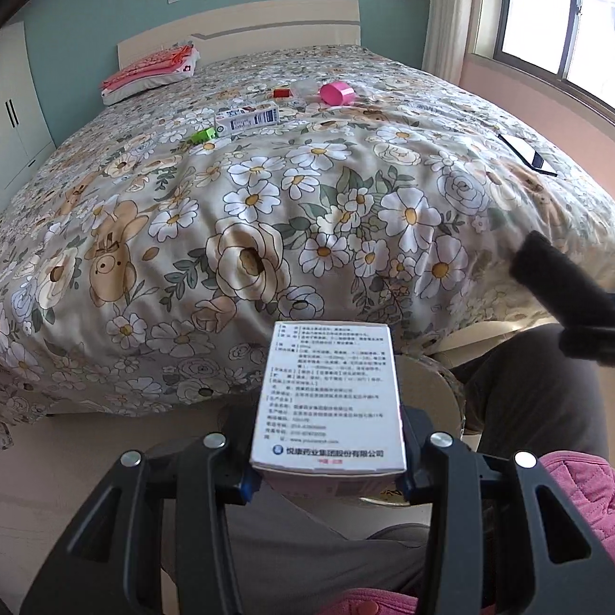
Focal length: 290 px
Going by the picture alone, is the black phone up or down from the round paper-lined bin seen at <441, 406>? One word. Up
Which direction, right or left, gets the round paper-lined bin seen at <441, 406> over to the pink cup? Left
Reply with right or left: which side of the pink cup is the black phone on in the image? Right
Seen from the wrist camera, is moving the white medicine box seen at <327, 397> toward the black phone a move to the right or to the left? Right
does moving the pink cup to the white medicine box seen at <327, 397> mean bringing it closer to the camera or farther from the camera? Closer
On screen, must the pink cup move down or up to reach the white medicine box seen at <327, 397>? Down
